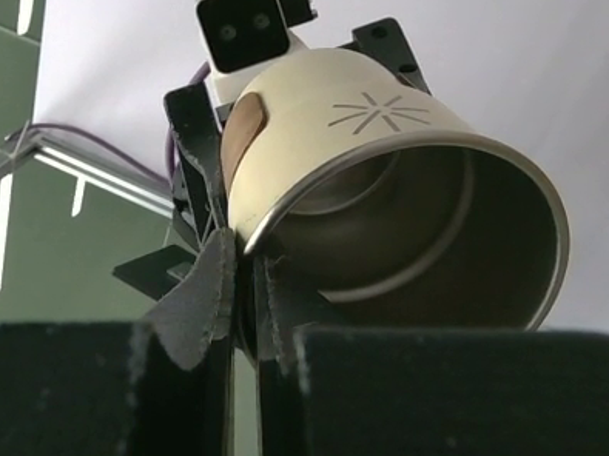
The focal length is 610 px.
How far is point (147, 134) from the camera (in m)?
0.877
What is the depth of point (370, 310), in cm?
16.6
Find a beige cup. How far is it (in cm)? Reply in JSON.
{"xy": [417, 219], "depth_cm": 17.1}
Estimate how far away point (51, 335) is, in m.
0.036
